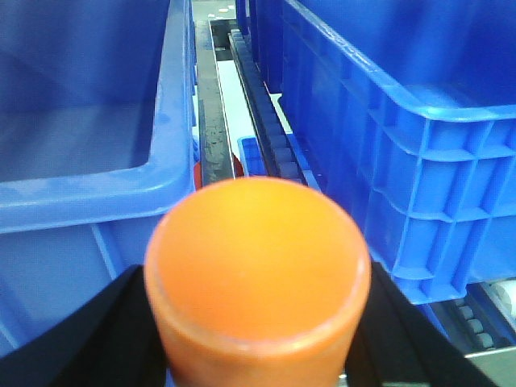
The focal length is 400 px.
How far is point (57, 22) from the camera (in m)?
0.494
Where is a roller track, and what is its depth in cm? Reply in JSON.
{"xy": [274, 136], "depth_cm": 51.7}
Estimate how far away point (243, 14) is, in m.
0.843
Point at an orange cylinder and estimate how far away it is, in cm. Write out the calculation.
Pixel: (255, 266)
Edges: (144, 281), (371, 281)
Span in pixels = 371 − 144 = 227 px
Actual span ≈ 4.5 cm
Distance = focal length × actual span ÷ span in pixels = 400 × 4.5 ÷ 227 = 7.9 cm
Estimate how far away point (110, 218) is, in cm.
15.8
